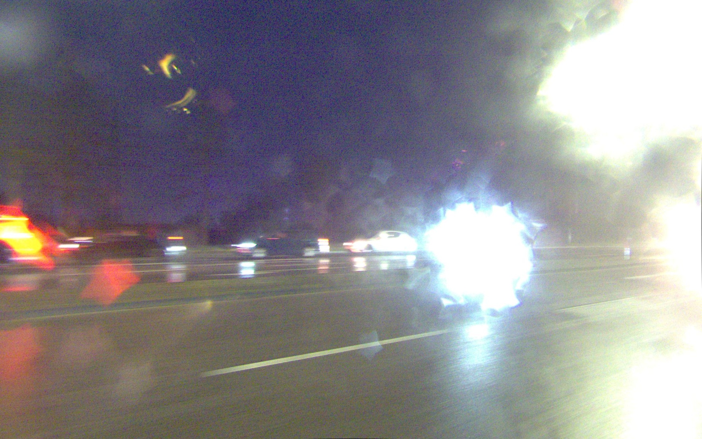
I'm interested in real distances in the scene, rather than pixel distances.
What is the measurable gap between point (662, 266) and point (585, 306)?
10.9 metres

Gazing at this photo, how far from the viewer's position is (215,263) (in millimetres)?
12777

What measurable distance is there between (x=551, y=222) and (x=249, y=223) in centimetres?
4200

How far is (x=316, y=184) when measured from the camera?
33596 mm

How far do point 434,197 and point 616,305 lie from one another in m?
42.9

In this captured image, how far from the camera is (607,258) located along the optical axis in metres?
15.6

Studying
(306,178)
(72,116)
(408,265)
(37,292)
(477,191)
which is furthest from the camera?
(477,191)

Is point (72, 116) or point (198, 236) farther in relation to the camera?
point (198, 236)

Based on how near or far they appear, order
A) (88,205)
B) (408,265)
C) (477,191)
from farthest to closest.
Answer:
(477,191), (88,205), (408,265)

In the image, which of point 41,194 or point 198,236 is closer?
point 41,194

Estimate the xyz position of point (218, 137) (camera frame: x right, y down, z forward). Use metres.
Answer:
(-10.76, -6.46, 28.67)

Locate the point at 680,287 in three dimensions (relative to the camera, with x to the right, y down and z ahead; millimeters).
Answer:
(8383, 1605, 9246)

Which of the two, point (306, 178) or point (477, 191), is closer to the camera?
point (306, 178)

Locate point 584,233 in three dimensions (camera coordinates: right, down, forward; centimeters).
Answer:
(3865, 175, 6021)

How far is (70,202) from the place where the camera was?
26953 mm

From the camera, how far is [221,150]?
98.1 ft

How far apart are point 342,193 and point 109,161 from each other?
1918 cm

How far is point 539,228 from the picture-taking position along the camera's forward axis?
164ft

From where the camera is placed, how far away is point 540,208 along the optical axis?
49.5 metres

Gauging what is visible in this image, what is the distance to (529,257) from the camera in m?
14.9

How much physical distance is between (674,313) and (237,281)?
8457 mm

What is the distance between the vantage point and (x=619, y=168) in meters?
17.3

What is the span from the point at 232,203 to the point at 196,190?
3.29 metres
